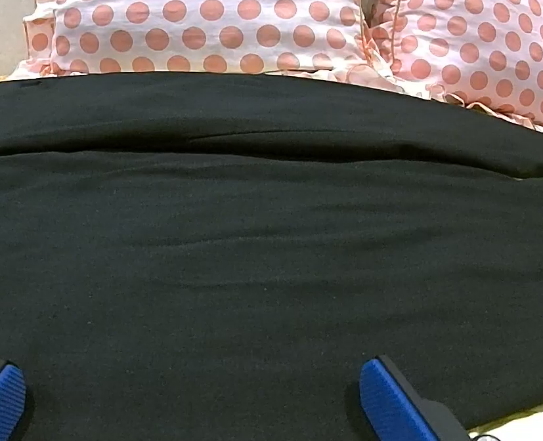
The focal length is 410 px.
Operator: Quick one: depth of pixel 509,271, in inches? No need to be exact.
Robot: 7 in
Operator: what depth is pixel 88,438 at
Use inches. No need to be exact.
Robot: 3 in
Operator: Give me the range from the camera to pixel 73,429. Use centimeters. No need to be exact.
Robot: 9 cm
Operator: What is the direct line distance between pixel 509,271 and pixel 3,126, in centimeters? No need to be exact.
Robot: 34 cm
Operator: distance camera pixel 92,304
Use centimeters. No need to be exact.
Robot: 13 cm
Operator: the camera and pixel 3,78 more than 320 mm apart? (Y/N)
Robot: Y
